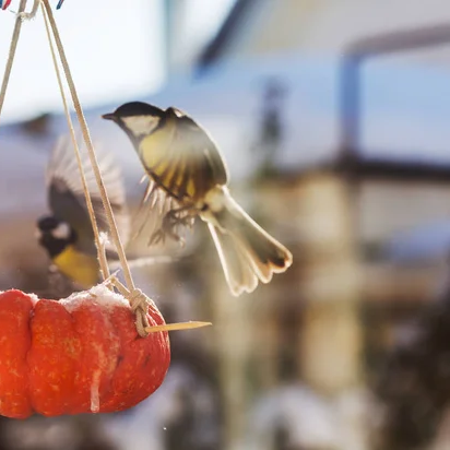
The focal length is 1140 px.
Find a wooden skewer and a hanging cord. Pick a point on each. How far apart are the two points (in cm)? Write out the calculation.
Wooden skewer: pixel (177, 327), depth ≈ 60.9 cm
Hanging cord: pixel (79, 158), depth ≈ 72.2 cm
Difference across the image ≈ 11.2 cm
Depth difference = 72.2 - 60.9 = 11.3 cm
Distance = sqrt(difference across the image^2 + depth difference^2) = sqrt(11.2^2 + 11.3^2) = 15.9 cm
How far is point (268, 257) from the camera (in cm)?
77.8
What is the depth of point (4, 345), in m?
0.608
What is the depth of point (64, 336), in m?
0.615
